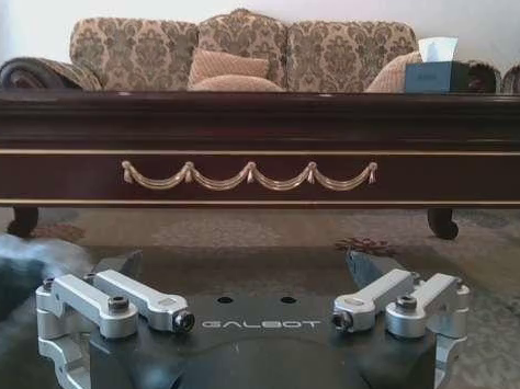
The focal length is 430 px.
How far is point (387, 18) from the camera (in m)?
2.818
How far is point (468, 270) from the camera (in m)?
1.265
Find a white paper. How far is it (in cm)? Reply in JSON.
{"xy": [436, 48], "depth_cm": 114.1}
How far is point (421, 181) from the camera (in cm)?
78.5
